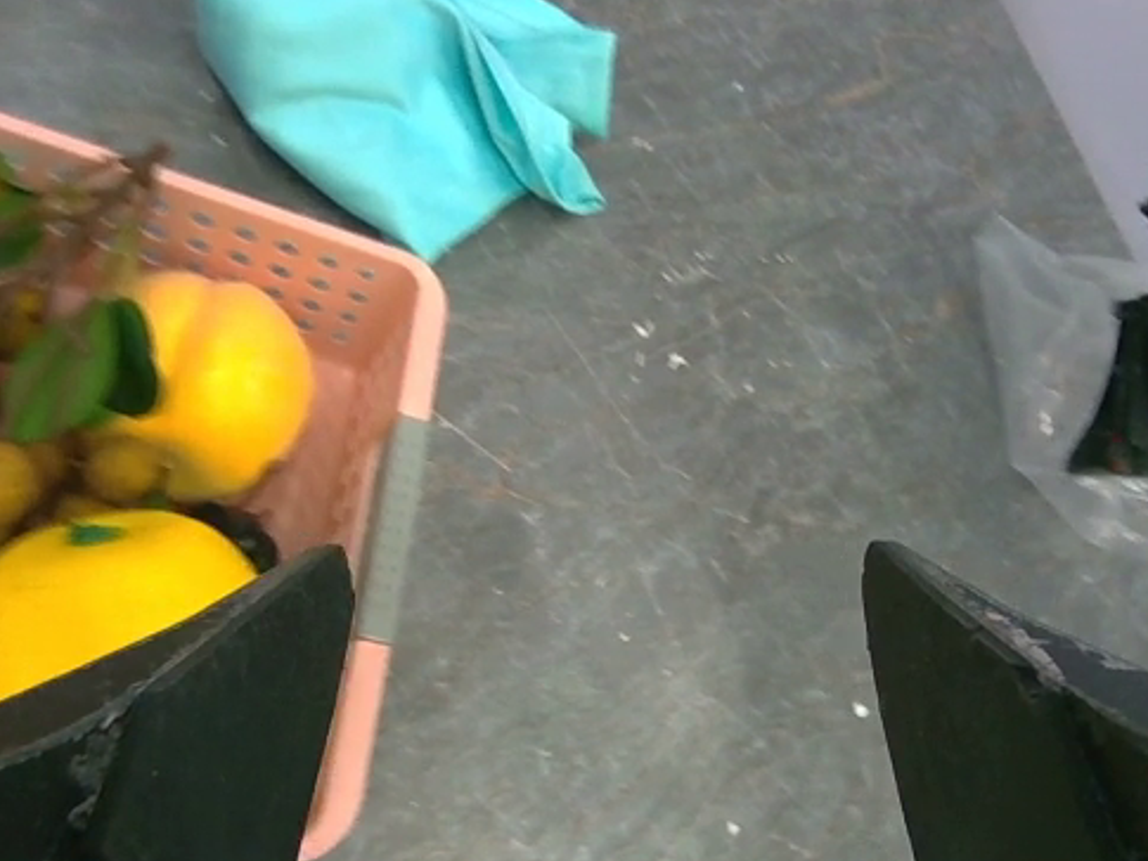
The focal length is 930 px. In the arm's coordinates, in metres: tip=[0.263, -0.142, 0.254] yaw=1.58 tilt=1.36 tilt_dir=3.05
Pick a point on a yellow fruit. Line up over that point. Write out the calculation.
Yellow fruit: pixel (84, 590)
Going straight down, the gripper lands at: (369, 715)
Gap right in the image ≈ -0.081 m
Gap up in the image ≈ 0.018 m
Image right, in the arm's axes = (cos(yaw), sin(yaw)) = (cos(1.58), sin(1.58)) = (-0.009, 1.000)
Image up, in the arm's axes = (-sin(yaw), cos(yaw)) = (-1.000, -0.009)
Move = gap right * image right + gap up * image up = -0.081 * (-0.009, 1.000) + 0.018 * (-1.000, -0.009) = (-0.017, -0.081) m
Target = tip + move = (0.263, -0.142) + (-0.017, -0.081) = (0.246, -0.223) m
Distance to move = sqrt((-0.017)^2 + (-0.081)^2) = 0.083 m
Lined up already (within 0.02 m)? 0.083 >= 0.02, so no
